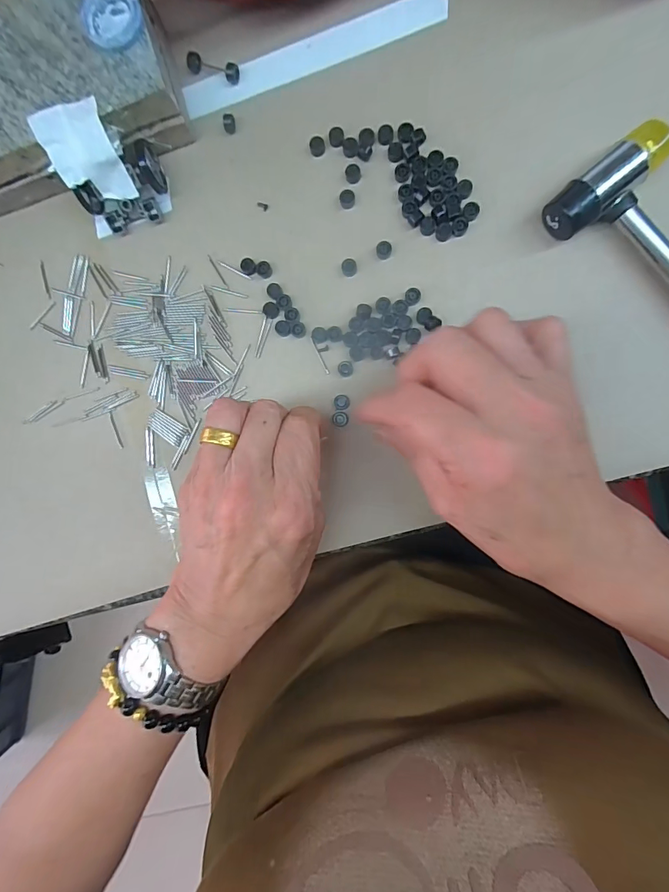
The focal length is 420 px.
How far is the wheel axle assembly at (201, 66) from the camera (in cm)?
25.1
